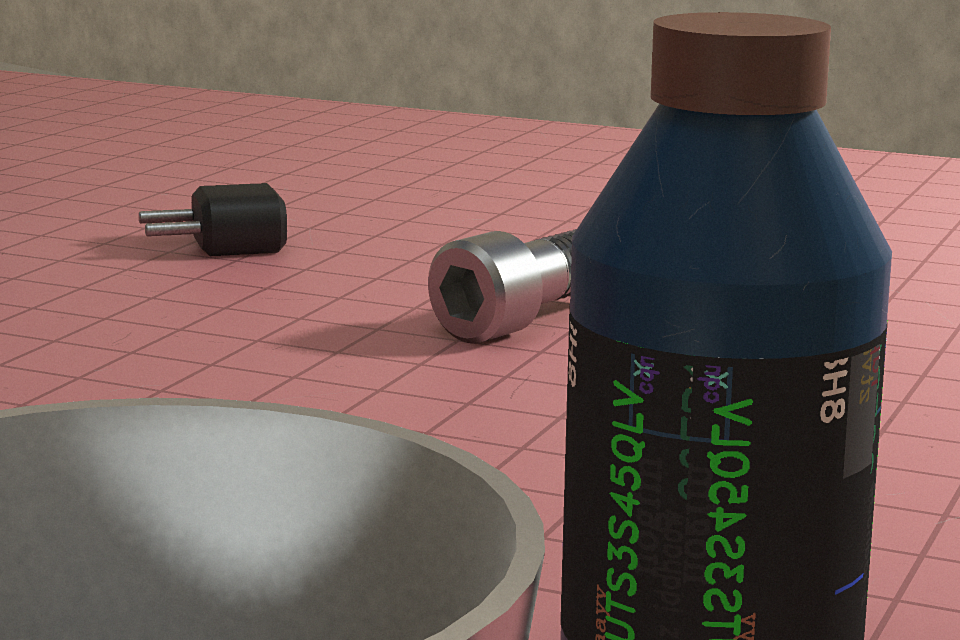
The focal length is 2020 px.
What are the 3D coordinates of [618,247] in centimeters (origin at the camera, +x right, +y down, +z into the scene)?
(2.3, -1.2, 33.8)

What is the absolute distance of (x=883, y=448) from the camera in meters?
0.514

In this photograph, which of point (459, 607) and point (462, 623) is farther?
point (459, 607)

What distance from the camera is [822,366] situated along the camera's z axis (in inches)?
13.16

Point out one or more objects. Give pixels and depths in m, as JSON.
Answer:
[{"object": "charger", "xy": [226, 220], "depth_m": 0.683}]

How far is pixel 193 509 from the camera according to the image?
0.257m

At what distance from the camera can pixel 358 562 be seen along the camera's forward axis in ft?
0.821

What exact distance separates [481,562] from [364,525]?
24mm

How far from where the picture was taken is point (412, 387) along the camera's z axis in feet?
1.825

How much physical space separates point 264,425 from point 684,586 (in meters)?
0.113

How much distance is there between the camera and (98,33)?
4.695 meters

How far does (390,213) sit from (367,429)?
51.4cm

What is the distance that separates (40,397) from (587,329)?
240 millimetres

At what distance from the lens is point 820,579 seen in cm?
34.6

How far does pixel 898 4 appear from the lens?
10.768ft

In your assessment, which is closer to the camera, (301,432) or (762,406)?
(301,432)

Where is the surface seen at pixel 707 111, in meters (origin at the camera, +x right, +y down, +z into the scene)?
(0.038, -0.034, 0.334)

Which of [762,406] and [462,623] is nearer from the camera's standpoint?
[462,623]
